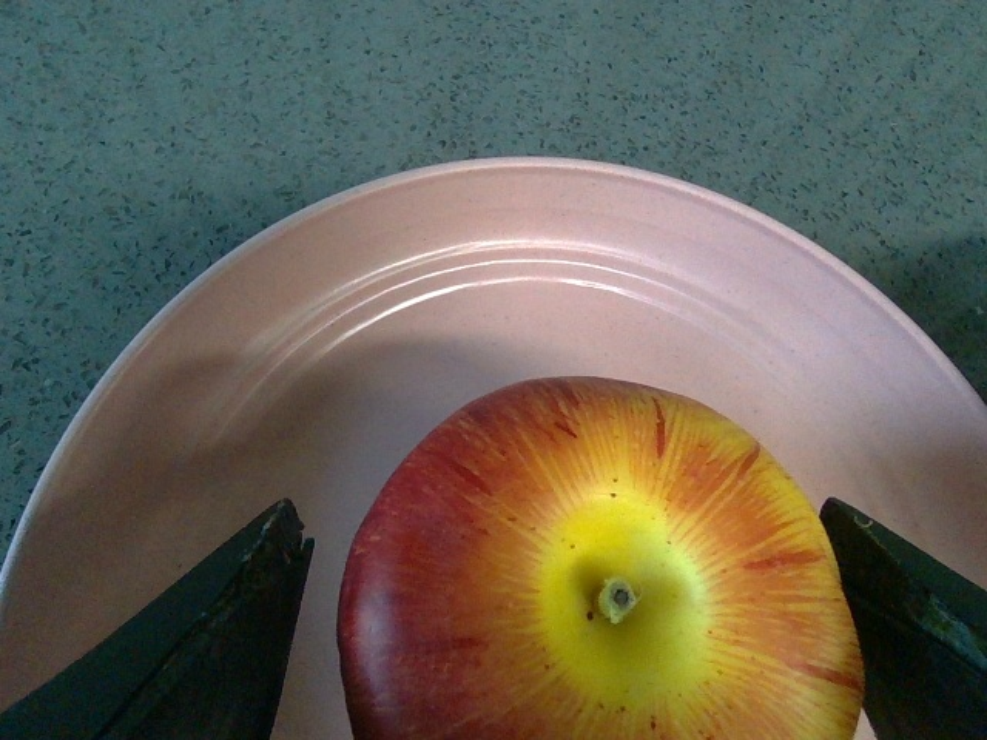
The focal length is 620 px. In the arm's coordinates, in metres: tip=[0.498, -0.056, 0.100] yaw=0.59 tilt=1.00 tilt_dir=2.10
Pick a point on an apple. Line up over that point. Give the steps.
Apple: pixel (617, 572)
Going straight down, the gripper lands at: (546, 508)
Error right in the picture ≈ 0.003 m
Error up in the picture ≈ -0.015 m
Picture right, in the arm's axes = (cos(yaw), sin(yaw)) = (cos(0.59), sin(0.59)) = (0.831, 0.556)
Picture up, in the arm's axes = (-sin(yaw), cos(yaw)) = (-0.556, 0.831)
Move = error right * picture right + error up * picture up = 0.003 * (0.831, 0.556) + (-0.015) * (-0.556, 0.831) = (0.011, -0.011) m
Goal = tip + move = (0.498, -0.056) + (0.011, -0.011) = (0.509, -0.067) m
Distance to move = sqrt(0.011^2 + (-0.011)^2) = 0.016 m
Already lined up (within 0.02 m)? 0.016 < 0.02, so yes
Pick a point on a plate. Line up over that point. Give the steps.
Plate: pixel (464, 295)
Going straight down, the gripper lands at: (546, 508)
Error right in the picture ≈ -0.014 m
Error up in the picture ≈ 0.058 m
Picture right, in the arm's axes = (cos(yaw), sin(yaw)) = (cos(0.59), sin(0.59)) = (0.831, 0.556)
Picture up, in the arm's axes = (-sin(yaw), cos(yaw)) = (-0.556, 0.831)
Move = error right * picture right + error up * picture up = -0.014 * (0.831, 0.556) + 0.058 * (-0.556, 0.831) = (-0.044, 0.040) m
Goal = tip + move = (0.498, -0.056) + (-0.044, 0.040) = (0.454, -0.016) m
Distance to move = sqrt((-0.044)^2 + 0.040^2) = 0.059 m
Already lined up (within 0.02 m)? 0.059 >= 0.02, so no
